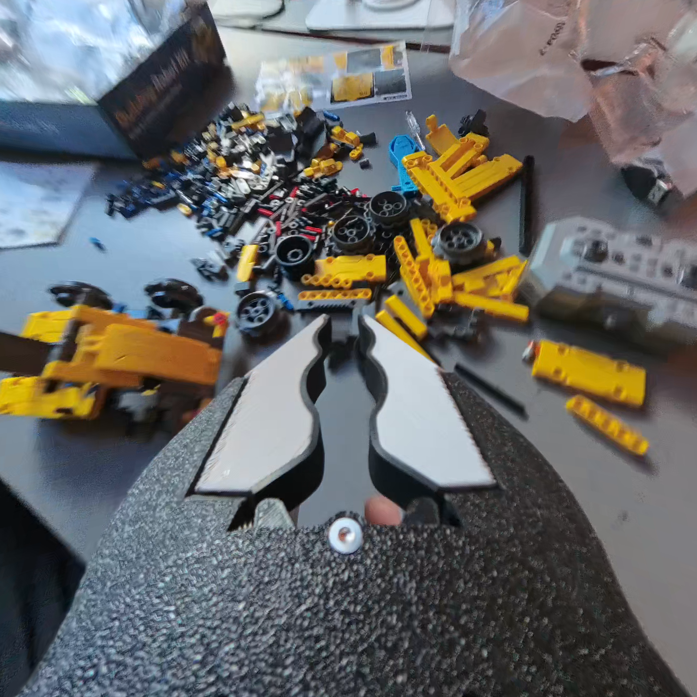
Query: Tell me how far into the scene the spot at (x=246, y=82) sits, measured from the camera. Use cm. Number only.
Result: 38.1
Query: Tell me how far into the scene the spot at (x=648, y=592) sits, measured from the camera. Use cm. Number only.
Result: 14.0
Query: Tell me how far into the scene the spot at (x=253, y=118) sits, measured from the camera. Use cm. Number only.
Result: 33.3
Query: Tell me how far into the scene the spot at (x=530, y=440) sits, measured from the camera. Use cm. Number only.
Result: 17.3
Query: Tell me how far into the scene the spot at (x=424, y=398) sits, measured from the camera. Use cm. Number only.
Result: 8.7
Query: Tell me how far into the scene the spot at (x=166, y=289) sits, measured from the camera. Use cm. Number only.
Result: 20.5
